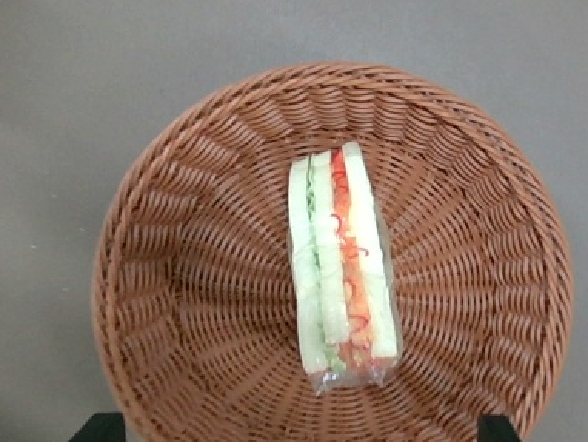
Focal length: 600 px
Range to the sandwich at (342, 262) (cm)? I'd say 31.2 centimetres.
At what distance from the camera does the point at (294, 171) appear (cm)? That's 37.1 centimetres.
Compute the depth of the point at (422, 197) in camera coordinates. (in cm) Somewhere near 39.0 centimetres.
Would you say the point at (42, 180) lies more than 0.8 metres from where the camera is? no
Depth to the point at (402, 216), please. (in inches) 15.3 inches.
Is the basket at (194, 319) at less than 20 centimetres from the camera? no
